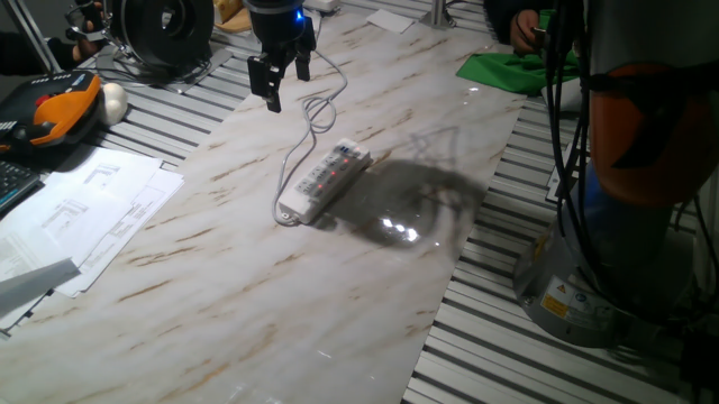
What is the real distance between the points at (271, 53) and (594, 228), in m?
0.504
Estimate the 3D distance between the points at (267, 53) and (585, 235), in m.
0.504
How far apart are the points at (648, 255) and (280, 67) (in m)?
0.565
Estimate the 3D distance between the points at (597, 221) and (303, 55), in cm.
49.2
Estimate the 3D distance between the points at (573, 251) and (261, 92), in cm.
49.2
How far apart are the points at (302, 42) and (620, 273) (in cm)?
58.4
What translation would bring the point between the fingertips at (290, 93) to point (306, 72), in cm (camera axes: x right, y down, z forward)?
2.5, -3.8, 1.1
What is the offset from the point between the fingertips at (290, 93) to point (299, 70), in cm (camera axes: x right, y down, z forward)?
1.3, -4.2, 1.4
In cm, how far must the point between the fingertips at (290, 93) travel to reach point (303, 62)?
5.5
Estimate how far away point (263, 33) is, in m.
0.726
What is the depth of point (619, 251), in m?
0.659
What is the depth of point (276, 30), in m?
0.719
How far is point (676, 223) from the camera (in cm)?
66.7
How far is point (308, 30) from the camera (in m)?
0.810
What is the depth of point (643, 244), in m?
0.656
